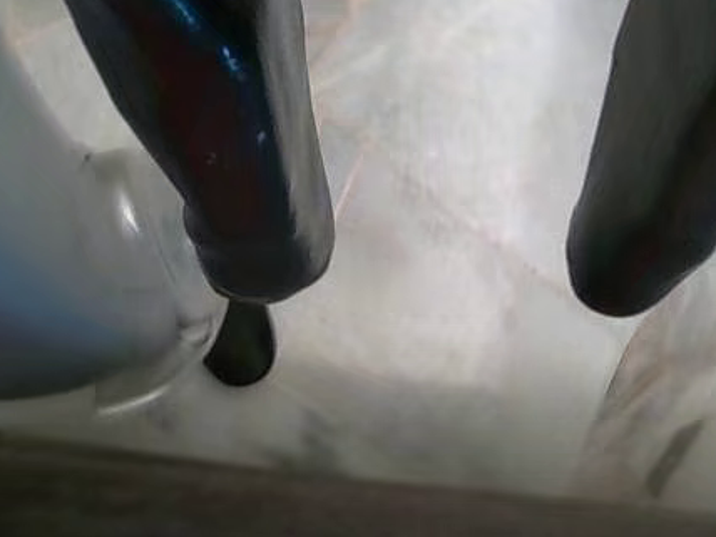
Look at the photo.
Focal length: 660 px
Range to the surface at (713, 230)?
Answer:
2.9 inches
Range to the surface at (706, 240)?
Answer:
3.0 inches
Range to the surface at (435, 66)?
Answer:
24.7 inches
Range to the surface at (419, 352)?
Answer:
23.5 inches
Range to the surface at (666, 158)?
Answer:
2.7 inches
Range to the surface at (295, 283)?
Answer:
3.6 inches
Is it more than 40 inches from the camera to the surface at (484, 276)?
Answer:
No
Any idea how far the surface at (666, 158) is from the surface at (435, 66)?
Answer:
23.1 inches
